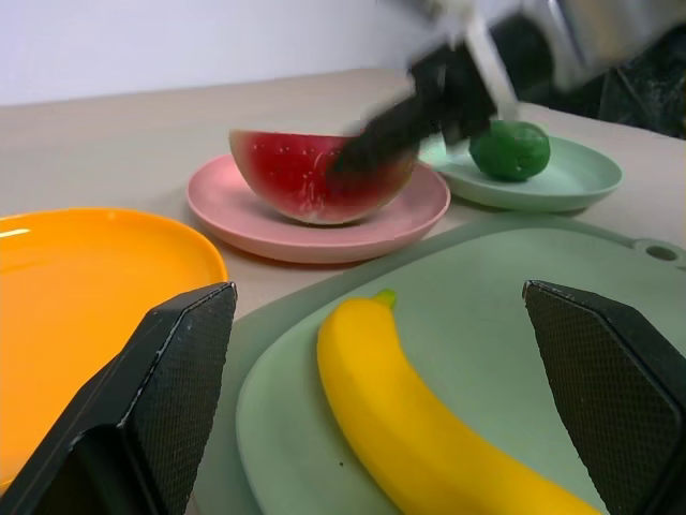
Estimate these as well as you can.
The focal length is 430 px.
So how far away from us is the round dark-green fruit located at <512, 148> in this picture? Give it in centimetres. 37.3 centimetres.
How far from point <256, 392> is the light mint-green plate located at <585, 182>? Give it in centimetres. 37.1 centimetres.
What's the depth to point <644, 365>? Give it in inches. 2.4 inches.
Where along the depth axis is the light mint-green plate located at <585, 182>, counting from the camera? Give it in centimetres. 39.7 centimetres.
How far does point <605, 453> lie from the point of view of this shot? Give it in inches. 2.8 inches.
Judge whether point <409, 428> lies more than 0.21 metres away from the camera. No.
